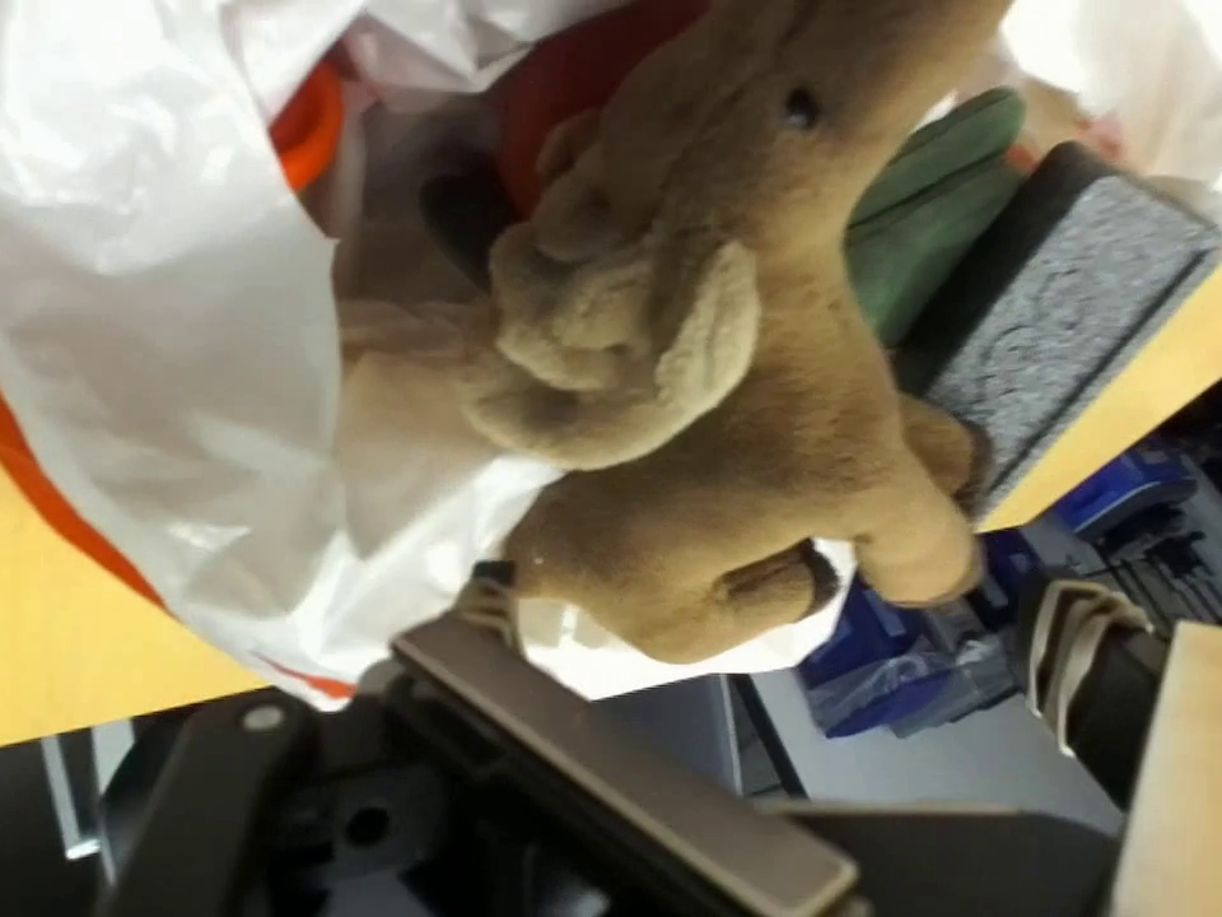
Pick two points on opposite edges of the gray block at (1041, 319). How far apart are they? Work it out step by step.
Real size ≈ 5.4 cm
Endpoints: (968, 252), (1109, 381)
Apparent size = √((1109 − 968)² + (381 − 252)²) = 191 px
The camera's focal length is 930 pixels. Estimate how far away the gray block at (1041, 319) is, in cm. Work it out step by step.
Depth = focal length × real size ÷ apparent size = 930 × 5.4 ÷ 191 = 26.3 cm
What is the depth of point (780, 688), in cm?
355.2
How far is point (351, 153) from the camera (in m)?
0.22
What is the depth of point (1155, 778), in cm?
9.1
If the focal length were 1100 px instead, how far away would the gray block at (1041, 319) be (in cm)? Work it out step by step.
Depth = focal length × real size ÷ apparent size = 1100 × 5.4 ÷ 191 = 31.1 cm
